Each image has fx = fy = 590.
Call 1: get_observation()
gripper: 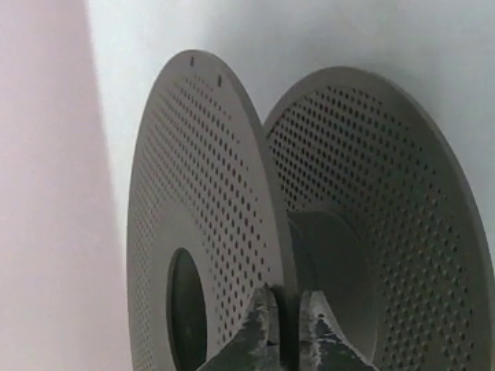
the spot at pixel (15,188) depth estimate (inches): 19
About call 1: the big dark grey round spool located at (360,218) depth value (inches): 9
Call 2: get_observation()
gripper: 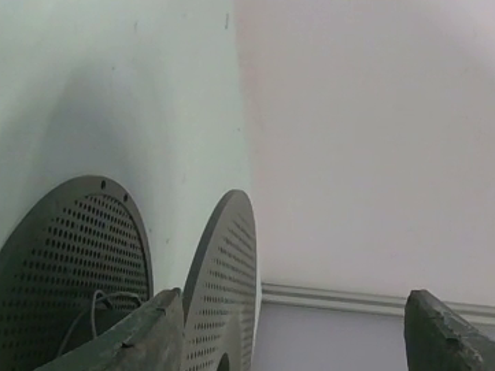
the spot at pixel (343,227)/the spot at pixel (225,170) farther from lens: spot at pixel (343,227)
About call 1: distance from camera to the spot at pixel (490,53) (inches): 8
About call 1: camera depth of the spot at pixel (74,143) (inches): 20
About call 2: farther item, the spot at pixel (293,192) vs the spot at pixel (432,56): spot at pixel (293,192)
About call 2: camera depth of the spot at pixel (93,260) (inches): 10
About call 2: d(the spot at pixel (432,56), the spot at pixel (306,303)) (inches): 22
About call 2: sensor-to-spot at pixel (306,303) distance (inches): 41
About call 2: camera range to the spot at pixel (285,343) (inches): 40
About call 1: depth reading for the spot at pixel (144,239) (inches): 9
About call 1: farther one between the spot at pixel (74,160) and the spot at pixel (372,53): spot at pixel (74,160)
